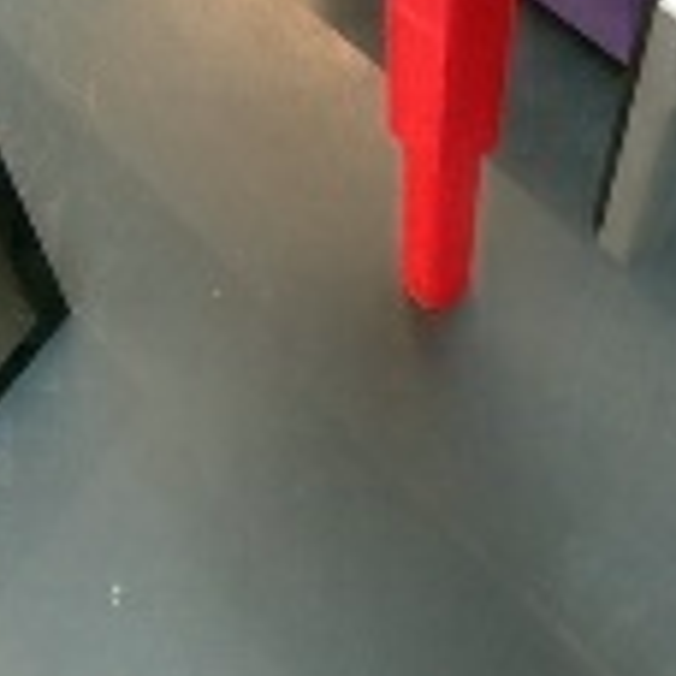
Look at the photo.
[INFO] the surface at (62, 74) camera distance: 22.9cm
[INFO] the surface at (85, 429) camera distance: 19.6cm
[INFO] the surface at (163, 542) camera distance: 18.7cm
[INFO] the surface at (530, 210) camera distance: 20.9cm
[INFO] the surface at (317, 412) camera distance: 19.5cm
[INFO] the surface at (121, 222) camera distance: 21.3cm
